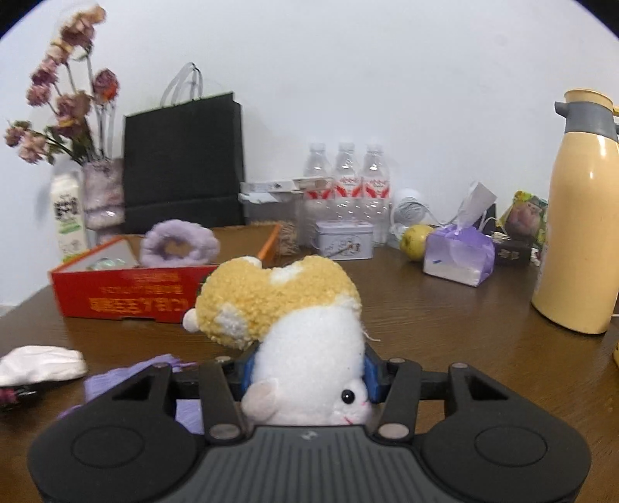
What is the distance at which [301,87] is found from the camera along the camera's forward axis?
21.19 inches

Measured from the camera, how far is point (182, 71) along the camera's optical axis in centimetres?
49.8

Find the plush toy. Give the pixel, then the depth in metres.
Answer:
(293, 329), 0.121 metres

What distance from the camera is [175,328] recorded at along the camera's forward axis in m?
0.303

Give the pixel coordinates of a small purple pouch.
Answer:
(106, 383)

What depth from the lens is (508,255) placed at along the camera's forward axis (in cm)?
48.2

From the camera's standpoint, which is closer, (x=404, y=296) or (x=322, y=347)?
(x=322, y=347)

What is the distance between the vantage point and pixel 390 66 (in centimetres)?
52.1

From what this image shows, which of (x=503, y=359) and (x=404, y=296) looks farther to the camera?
(x=404, y=296)

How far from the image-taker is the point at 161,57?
1.558ft

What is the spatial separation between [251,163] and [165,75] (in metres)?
0.333

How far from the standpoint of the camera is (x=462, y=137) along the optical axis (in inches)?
23.02

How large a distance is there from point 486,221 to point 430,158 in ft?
0.656

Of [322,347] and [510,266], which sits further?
[510,266]

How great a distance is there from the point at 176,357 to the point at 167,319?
8.0cm

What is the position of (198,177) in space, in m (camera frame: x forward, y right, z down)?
(0.489, -0.212, -0.191)

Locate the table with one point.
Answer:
(445, 329)

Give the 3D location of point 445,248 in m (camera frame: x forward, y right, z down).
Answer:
(0.420, 0.212, -0.047)

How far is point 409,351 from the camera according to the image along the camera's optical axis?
26.0 centimetres

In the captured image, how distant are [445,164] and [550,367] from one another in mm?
557
